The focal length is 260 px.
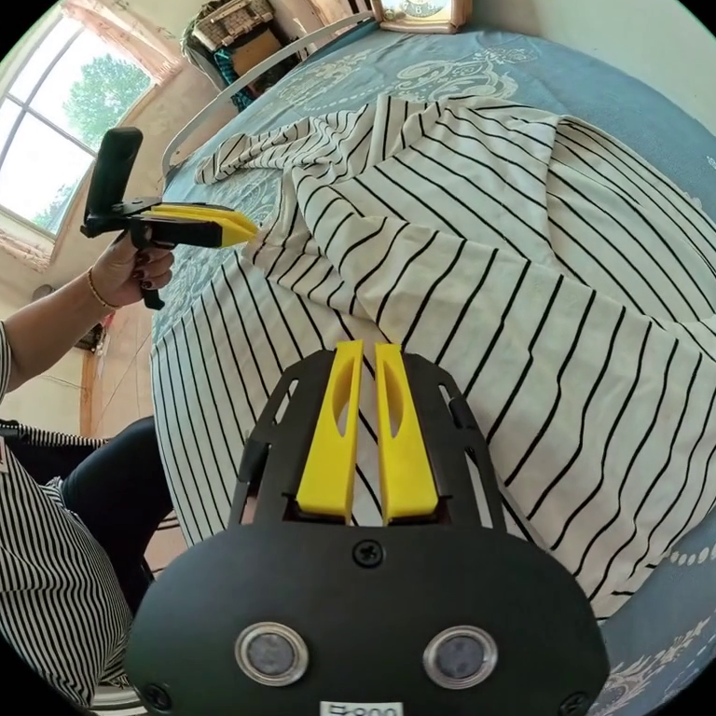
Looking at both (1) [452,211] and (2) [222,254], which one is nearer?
(1) [452,211]

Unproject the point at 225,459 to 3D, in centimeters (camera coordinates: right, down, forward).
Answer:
(-13.9, 10.6, 24.3)

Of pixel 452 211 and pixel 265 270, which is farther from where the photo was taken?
pixel 265 270

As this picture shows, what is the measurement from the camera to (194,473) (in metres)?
0.26

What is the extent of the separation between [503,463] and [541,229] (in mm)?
177

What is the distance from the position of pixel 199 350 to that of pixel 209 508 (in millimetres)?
190

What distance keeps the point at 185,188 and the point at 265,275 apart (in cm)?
56.0

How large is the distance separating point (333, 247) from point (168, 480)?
354 mm

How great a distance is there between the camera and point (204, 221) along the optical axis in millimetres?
187

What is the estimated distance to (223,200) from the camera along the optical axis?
1.278 feet

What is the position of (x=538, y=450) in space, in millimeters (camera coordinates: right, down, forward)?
(112, 58, 134)

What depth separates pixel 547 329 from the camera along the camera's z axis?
148 mm

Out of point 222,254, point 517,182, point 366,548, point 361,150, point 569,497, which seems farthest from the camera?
point 222,254

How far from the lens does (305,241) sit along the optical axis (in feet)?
0.83

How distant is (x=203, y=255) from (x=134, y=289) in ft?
0.55

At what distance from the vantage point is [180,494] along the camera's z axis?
0.26m

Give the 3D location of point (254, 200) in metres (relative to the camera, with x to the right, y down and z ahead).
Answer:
(-0.162, -0.241, 0.344)

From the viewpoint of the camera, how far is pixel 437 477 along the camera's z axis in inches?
2.56

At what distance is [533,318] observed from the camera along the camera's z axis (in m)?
0.15

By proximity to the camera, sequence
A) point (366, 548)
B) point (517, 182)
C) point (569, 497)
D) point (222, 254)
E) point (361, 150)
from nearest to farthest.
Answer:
point (366, 548) < point (569, 497) < point (517, 182) < point (361, 150) < point (222, 254)

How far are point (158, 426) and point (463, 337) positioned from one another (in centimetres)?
39.5

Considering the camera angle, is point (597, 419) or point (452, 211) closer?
point (597, 419)

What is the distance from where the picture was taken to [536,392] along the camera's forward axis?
0.14 meters
